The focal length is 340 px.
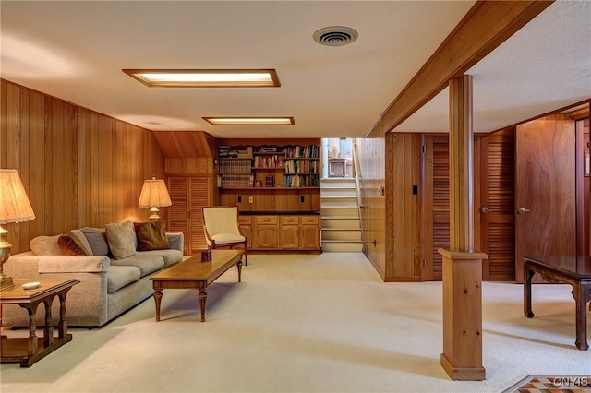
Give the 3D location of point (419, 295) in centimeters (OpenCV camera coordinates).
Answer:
(141, 113, 390)

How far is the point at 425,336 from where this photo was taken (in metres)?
2.78

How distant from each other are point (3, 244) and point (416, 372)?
9.86ft

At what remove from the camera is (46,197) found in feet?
11.5

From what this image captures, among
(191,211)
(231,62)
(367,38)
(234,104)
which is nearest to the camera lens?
(367,38)

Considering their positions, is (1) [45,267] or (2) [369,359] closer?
(2) [369,359]

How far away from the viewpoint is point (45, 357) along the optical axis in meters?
2.43

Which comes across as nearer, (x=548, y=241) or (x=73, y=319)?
(x=73, y=319)

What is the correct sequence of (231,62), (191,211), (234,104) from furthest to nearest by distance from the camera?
(191,211) → (234,104) → (231,62)

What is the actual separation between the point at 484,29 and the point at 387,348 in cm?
217

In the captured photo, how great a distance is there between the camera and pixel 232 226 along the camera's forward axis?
5.80m

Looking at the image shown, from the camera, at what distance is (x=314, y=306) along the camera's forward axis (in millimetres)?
3518

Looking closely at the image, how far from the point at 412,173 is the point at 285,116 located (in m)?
1.85

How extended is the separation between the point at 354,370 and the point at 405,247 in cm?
256

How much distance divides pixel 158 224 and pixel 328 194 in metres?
3.99

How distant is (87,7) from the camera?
1851mm

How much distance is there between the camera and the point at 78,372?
2236mm

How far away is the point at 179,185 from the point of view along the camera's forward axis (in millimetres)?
6379

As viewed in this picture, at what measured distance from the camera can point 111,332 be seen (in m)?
2.88

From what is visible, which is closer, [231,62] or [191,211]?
[231,62]

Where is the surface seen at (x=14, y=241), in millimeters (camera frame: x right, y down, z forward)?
(-2539, 404, 3105)

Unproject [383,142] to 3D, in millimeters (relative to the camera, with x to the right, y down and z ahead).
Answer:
(1187, -727, 4629)

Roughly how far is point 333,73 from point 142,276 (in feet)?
9.30
